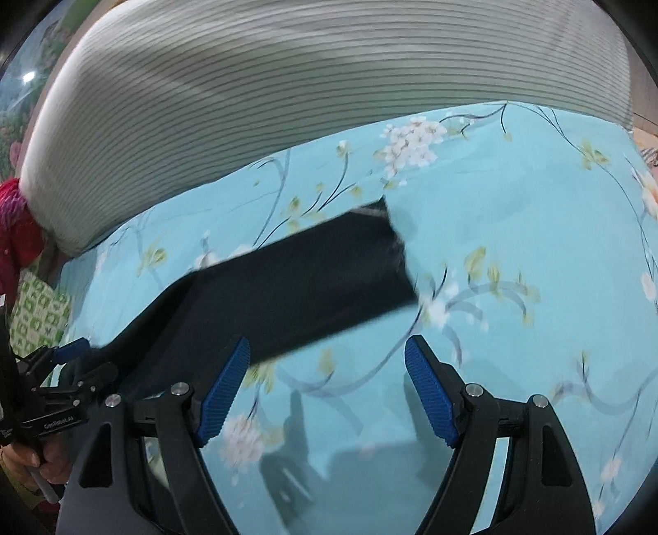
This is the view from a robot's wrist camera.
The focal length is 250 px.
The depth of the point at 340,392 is 173 mm.
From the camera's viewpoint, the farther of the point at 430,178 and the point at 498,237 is the point at 430,178.
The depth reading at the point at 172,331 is 260 mm.
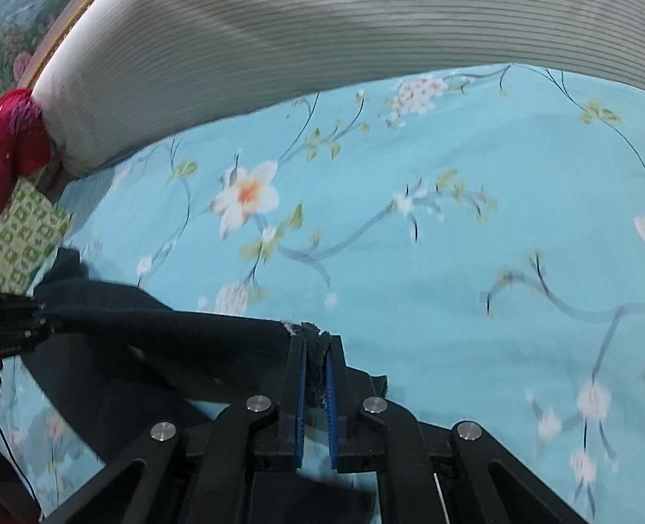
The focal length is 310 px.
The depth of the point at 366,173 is 315 mm.
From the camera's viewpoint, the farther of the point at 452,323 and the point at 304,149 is the point at 304,149.
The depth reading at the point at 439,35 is 302 mm.
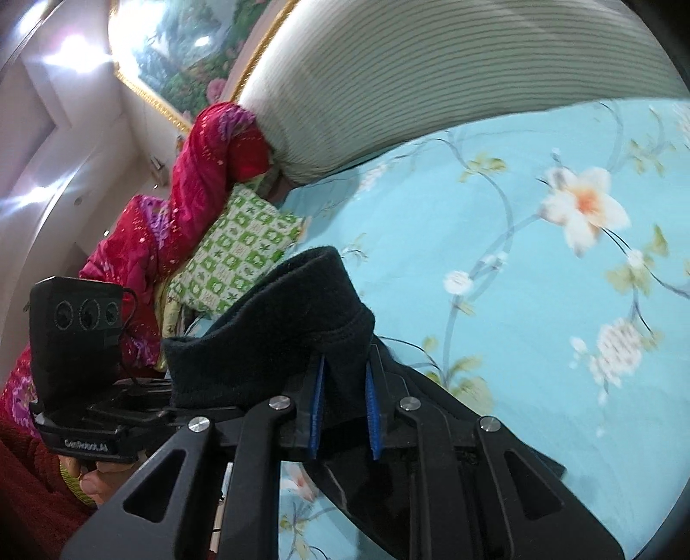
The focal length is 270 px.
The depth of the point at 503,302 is 214 mm.
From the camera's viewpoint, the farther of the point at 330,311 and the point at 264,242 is the point at 264,242.
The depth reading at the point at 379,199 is 431 mm.
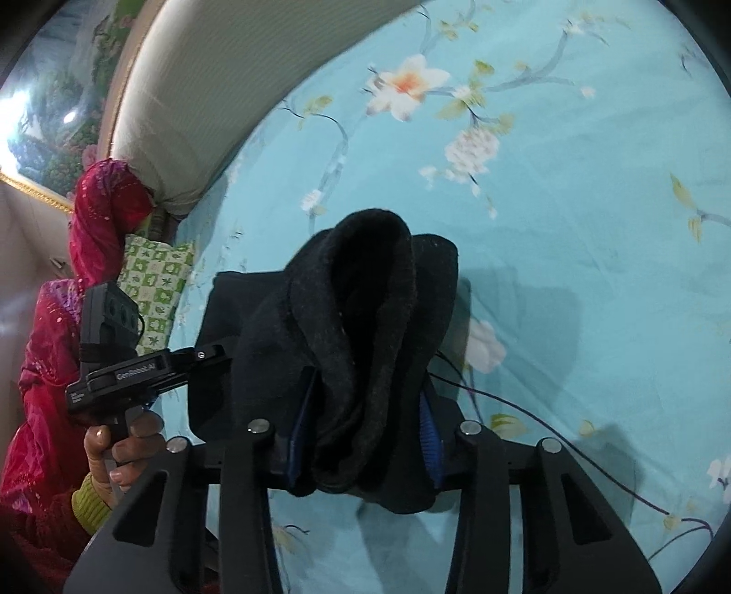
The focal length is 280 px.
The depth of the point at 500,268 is 139 mm.
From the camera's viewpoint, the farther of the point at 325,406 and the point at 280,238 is the point at 280,238.
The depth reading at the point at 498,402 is 116 mm.
